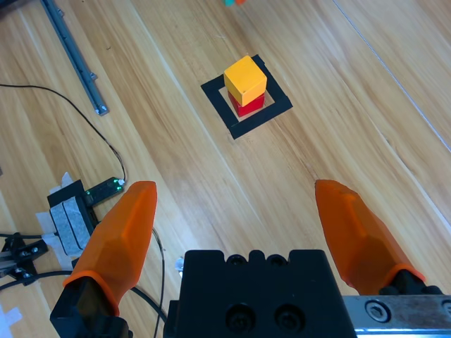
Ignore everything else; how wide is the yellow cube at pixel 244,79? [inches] 1.9 in
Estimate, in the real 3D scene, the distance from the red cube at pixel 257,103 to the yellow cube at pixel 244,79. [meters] 0.061 m
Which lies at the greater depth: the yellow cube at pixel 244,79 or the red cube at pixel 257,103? the red cube
